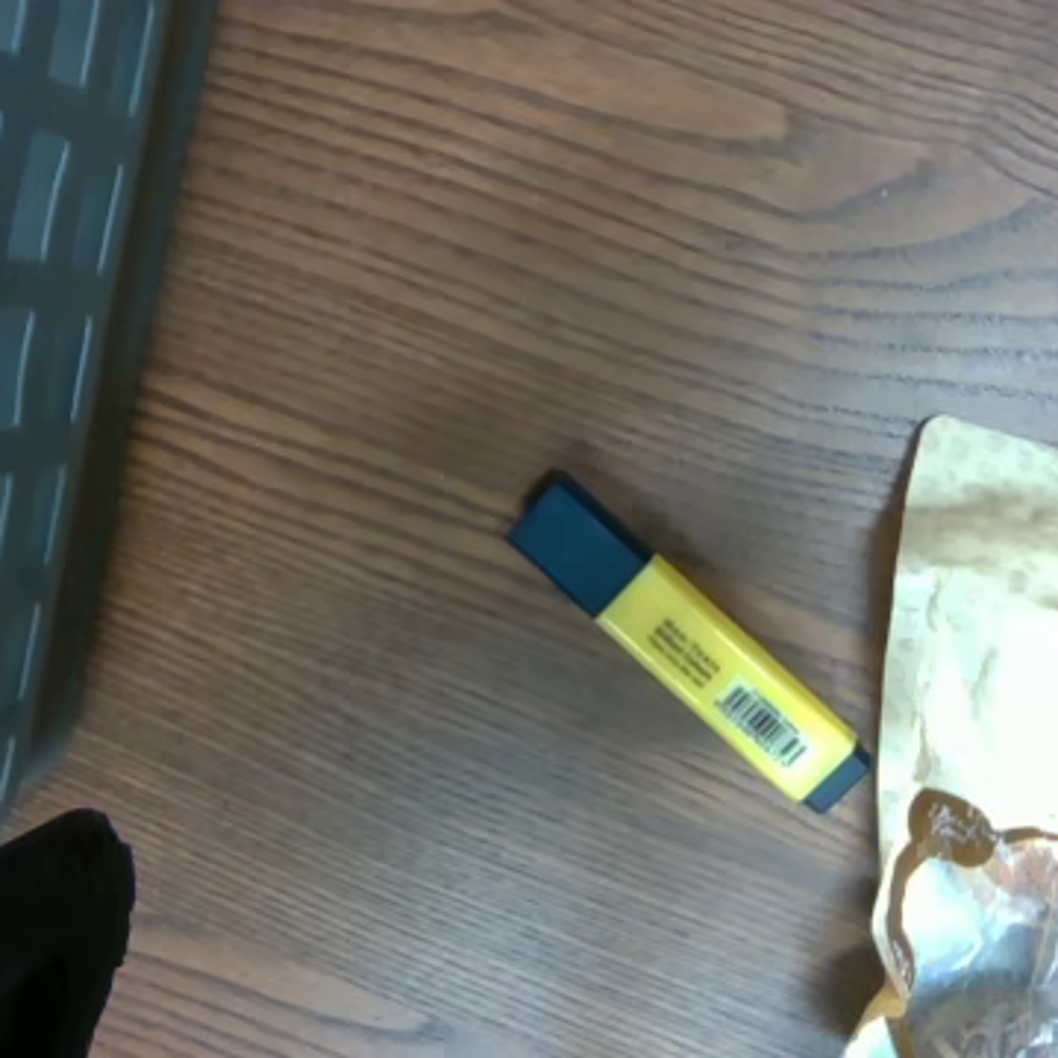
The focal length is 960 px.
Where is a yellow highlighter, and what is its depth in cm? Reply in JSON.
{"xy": [595, 559], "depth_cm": 25.1}
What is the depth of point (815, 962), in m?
0.280
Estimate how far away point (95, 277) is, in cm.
22.0
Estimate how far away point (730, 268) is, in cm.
25.5
